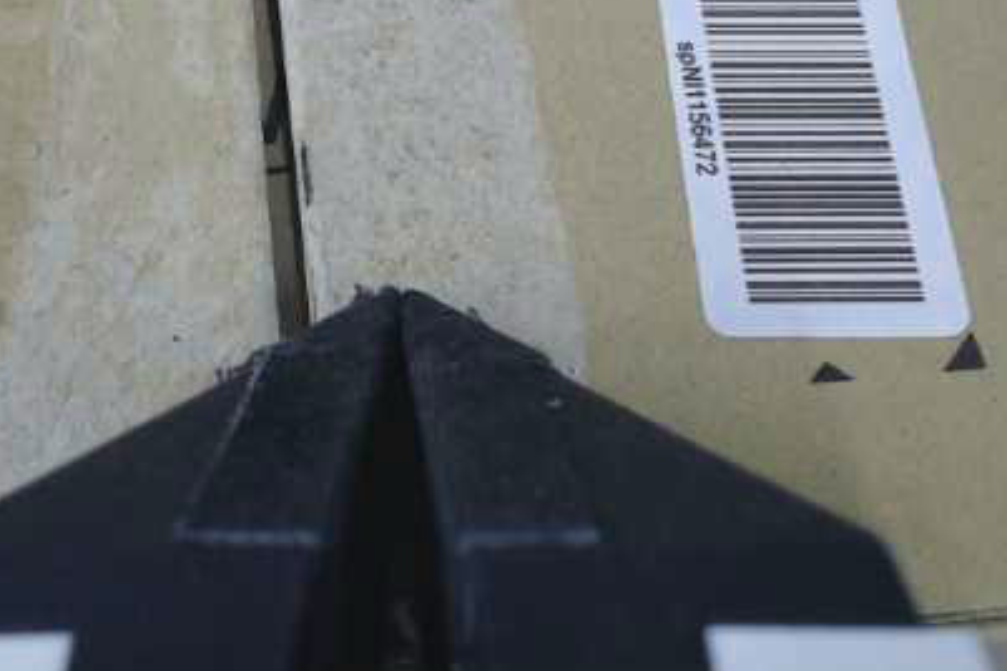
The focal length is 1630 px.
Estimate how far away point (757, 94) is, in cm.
17.6
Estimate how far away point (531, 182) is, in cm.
17.0
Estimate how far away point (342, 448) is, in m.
0.12
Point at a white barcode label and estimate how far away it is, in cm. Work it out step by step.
Position in the image: (819, 217)
Endpoints: (681, 144), (919, 108)
Size in pixels = sqrt((919 - 681)^2 + (144 - 108)^2) = 241 px
True size: about 2.7 cm
Distance from the camera = focal length * true size / size in pixels = 1630 * 2.7 / 241 = 18.3 cm
